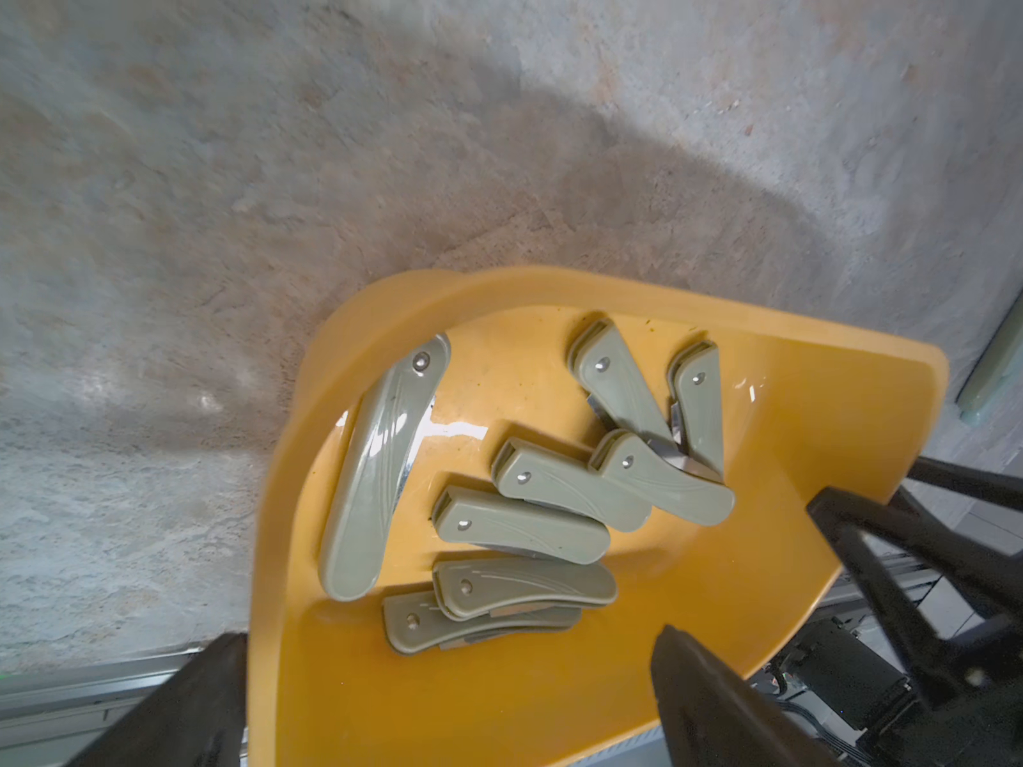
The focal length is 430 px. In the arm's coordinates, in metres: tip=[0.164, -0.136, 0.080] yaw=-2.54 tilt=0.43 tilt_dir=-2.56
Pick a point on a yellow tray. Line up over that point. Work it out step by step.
Yellow tray: at (833, 392)
Where the gripper would land: (390, 502)
Gap right in the image ≈ 0.185 m
Gap up in the image ≈ 0.009 m
Image right, in the arm's axes = (cos(yaw), sin(yaw)) = (cos(-2.54), sin(-2.54)) = (-0.824, -0.566)
Image up, in the arm's axes = (-sin(yaw), cos(yaw)) = (0.566, -0.824)
Move = gap right × image right + gap up × image up = 0.185 × (-0.824, -0.566) + 0.009 × (0.566, -0.824) = (-0.147, -0.112) m
Goal = tip + move = (0.164, -0.136) + (-0.147, -0.112) = (0.017, -0.248) m
Length of the move = √((-0.147)² + (-0.112)²) = 0.185 m
Lined up to begin with (within 0.02 m)? 0.185 ≥ 0.02, so no
